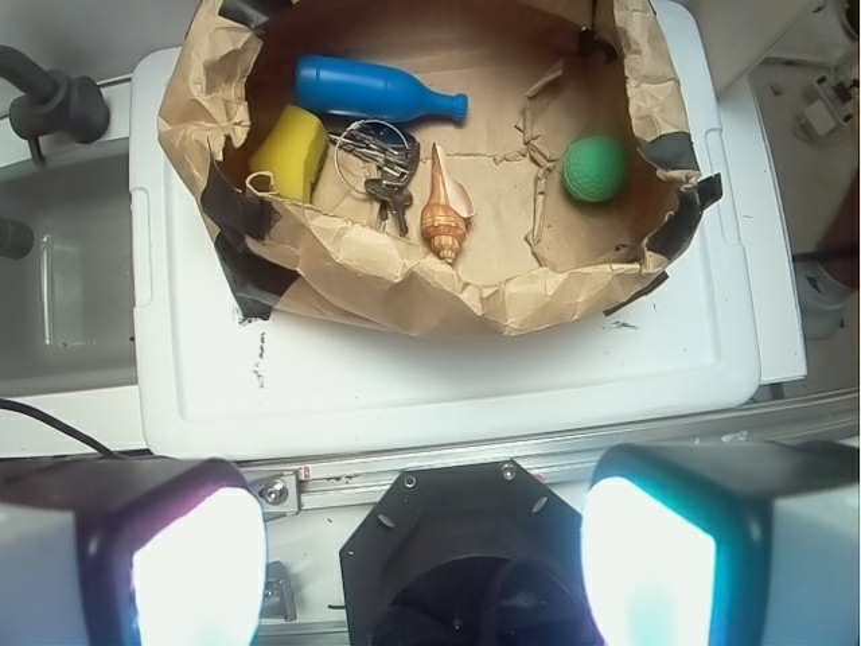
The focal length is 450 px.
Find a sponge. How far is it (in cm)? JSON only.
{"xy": [287, 151], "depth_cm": 26.9}
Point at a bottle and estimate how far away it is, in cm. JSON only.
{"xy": [378, 92], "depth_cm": 27.3}
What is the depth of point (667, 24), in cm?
29.4
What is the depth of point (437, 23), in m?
0.291
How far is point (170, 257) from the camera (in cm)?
29.3
